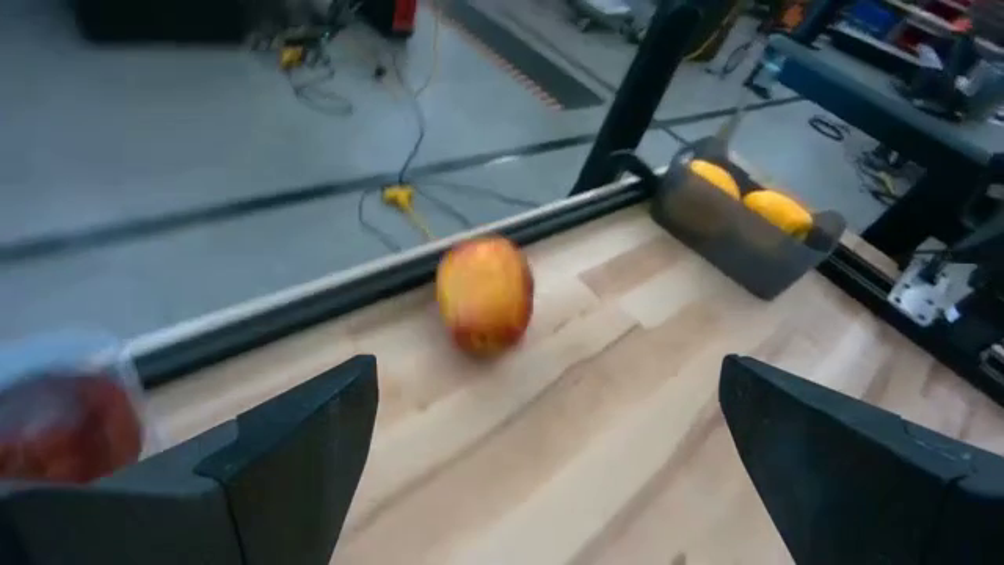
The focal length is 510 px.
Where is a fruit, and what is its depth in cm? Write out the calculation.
Pixel: (482, 275)
Edges: (484, 239), (484, 355)
Apparent span = 355 − 239 = 116 px
Actual span ≈ 8.7 cm
Distance = focal length × actual span ÷ apparent span = 510 × 8.7 ÷ 116 = 38.2 cm
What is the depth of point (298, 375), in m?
0.342
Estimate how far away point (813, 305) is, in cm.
59.7
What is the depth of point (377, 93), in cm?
232.8
